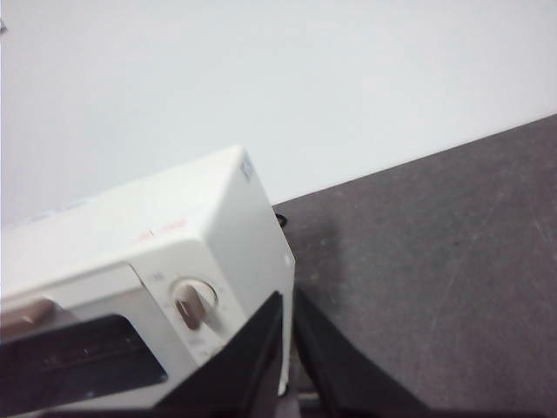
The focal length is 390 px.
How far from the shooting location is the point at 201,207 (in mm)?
326

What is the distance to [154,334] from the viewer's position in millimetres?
332

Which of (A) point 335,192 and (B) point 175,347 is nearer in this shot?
(B) point 175,347

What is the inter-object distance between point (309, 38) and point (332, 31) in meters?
0.038

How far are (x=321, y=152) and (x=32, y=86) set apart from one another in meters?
0.533

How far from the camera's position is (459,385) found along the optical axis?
0.331 m

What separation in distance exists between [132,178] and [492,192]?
63.6cm

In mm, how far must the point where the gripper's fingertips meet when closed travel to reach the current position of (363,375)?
51

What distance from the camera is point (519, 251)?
1.445ft

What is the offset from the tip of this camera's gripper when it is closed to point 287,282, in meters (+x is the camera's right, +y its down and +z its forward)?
(0.002, 0.058, 0.336)

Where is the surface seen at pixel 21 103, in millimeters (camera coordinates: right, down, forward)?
(-483, -192, 719)

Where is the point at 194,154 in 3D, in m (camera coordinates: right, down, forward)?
(-0.174, -0.102, 0.751)

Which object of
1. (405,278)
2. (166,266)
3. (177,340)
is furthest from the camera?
(405,278)

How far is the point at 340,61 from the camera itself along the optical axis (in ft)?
2.167

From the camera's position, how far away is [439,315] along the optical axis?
0.402 meters

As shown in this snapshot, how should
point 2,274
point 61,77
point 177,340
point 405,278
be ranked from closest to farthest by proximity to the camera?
1. point 177,340
2. point 2,274
3. point 405,278
4. point 61,77

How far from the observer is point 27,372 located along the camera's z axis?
1.295 ft

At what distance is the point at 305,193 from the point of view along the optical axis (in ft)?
2.559

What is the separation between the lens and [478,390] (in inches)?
12.64

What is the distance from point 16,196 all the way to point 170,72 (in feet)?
1.413

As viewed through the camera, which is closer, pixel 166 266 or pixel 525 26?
pixel 166 266

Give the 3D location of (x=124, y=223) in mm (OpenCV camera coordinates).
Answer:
(-147, 14, 360)

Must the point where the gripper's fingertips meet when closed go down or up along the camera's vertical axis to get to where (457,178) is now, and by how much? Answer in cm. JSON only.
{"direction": "up", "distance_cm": 7.7}

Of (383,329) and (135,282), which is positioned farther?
(383,329)

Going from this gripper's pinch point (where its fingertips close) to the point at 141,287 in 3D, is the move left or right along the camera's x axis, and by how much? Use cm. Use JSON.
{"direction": "left", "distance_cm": 11.3}

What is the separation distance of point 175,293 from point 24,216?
2.309ft

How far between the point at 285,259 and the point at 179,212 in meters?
0.178
